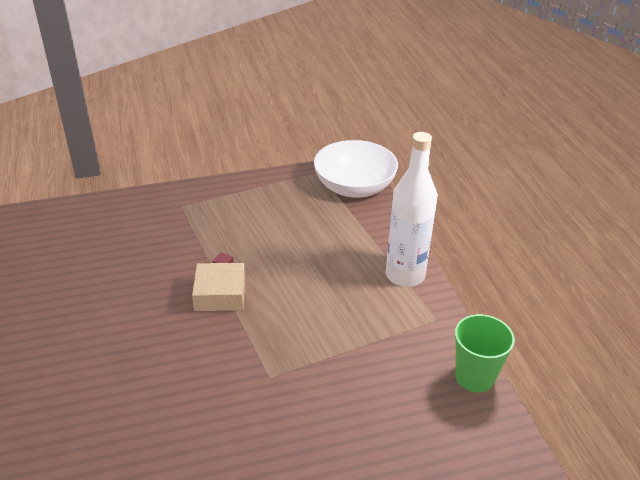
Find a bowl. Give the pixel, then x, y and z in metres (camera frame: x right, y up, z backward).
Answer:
[355, 167], at (0.080, 0.164, -1.630)

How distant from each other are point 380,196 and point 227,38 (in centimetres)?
272.6

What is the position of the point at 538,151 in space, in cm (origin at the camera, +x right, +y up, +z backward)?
(95.7, 38.8, -316.6)

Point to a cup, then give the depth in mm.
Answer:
(481, 342), 1181 mm

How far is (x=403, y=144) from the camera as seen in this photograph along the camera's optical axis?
3192 mm

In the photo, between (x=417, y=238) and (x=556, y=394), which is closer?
(x=417, y=238)

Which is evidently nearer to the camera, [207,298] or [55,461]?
[55,461]

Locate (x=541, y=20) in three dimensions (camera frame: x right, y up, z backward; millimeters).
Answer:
(1309, 1297, -4271)

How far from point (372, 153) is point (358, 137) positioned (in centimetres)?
162.9

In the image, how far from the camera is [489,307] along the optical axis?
2.417 meters

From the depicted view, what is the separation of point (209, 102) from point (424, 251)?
2.365 m

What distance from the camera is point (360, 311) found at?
1.294m

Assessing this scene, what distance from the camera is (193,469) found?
3.424ft

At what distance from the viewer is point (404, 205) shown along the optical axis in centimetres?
123.4

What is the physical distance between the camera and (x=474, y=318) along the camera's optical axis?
115.5 centimetres

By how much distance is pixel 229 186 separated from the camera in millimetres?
1584

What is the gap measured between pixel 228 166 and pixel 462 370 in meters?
2.058

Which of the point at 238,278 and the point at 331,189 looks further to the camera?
the point at 331,189

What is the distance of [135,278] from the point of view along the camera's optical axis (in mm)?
1352
